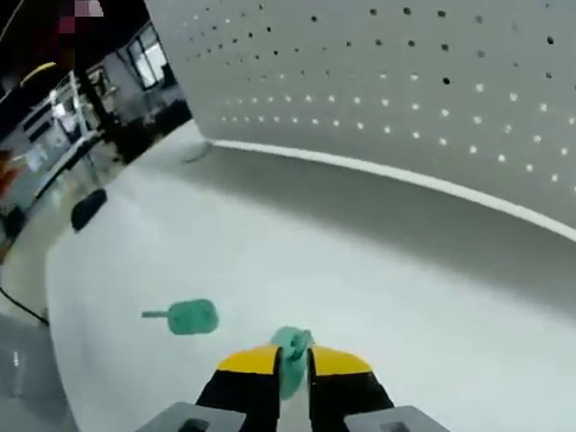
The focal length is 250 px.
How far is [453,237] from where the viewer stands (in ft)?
0.53

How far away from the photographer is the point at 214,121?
0.35 meters

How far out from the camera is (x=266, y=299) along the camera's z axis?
0.17 metres

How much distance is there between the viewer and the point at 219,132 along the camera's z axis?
1.190ft

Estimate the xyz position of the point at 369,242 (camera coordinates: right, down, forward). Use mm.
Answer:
(62, 20, 182)

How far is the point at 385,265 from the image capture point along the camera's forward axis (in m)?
0.16

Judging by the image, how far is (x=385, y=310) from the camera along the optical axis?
14.1 centimetres

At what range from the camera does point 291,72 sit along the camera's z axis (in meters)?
0.21

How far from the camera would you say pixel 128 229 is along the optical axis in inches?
11.56

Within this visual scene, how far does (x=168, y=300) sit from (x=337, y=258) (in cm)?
14.7

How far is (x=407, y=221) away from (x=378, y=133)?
82mm

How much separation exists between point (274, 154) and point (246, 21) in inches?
6.68

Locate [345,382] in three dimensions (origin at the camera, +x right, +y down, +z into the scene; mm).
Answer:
(19, 55, 68)

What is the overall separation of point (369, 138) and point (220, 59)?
0.20 m

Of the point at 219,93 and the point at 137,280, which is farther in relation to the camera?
the point at 219,93

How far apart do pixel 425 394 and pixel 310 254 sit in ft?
0.42

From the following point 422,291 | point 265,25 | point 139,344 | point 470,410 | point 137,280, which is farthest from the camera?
point 137,280

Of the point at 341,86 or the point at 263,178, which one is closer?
the point at 341,86

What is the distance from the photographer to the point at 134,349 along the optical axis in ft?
0.53

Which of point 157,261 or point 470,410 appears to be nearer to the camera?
point 470,410

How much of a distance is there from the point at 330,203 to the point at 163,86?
9.644 feet

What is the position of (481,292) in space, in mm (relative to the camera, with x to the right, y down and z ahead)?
(129, 49, 125)

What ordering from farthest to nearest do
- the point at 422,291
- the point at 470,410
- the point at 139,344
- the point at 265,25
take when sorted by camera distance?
the point at 265,25 > the point at 139,344 > the point at 422,291 > the point at 470,410
